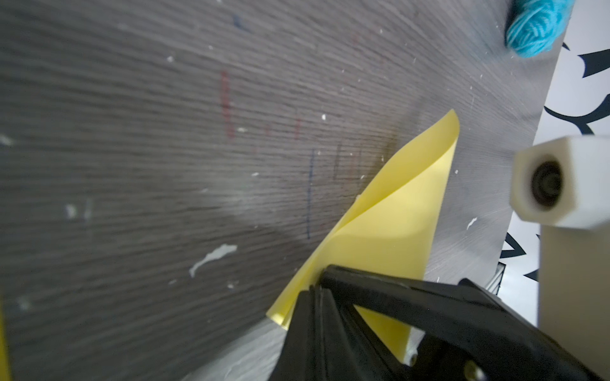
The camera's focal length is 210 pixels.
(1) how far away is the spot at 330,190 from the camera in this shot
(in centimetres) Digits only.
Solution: 10.3
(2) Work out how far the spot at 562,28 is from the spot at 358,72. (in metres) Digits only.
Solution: 0.246
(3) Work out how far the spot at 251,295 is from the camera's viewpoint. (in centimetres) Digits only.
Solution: 8.7
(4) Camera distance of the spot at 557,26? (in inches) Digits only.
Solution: 7.4
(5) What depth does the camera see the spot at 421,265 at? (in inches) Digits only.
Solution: 4.9
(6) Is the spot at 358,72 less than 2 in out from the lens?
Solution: No
